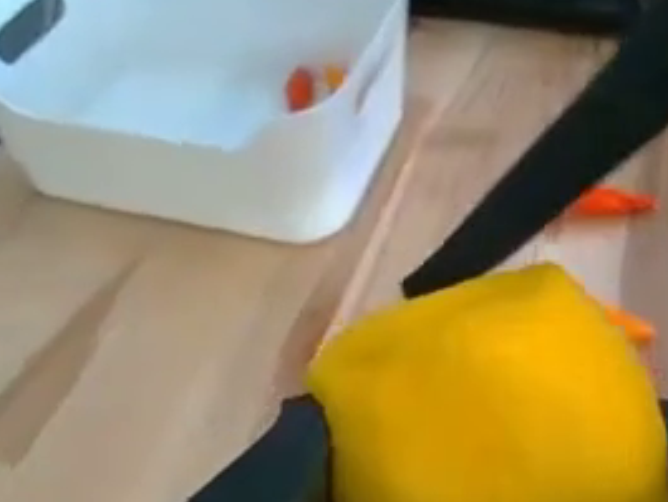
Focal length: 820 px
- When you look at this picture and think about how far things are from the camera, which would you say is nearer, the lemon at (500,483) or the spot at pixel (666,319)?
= lemon at (500,483)
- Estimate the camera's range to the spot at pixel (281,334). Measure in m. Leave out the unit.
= 0.364
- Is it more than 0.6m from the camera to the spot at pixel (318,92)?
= no
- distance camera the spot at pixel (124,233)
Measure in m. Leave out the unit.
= 0.422
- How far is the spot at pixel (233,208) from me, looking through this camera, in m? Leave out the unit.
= 0.396
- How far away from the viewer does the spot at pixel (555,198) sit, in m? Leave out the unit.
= 0.114
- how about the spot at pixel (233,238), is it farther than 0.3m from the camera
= yes
